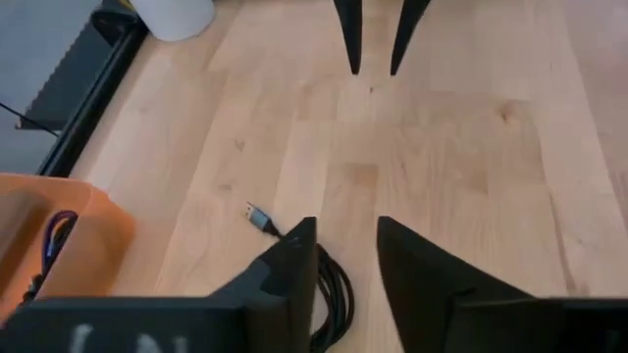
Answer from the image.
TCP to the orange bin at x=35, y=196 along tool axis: 18.3 cm
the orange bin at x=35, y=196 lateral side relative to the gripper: left
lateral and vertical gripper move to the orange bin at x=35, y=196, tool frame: 28.3 cm left, 6.4 cm down
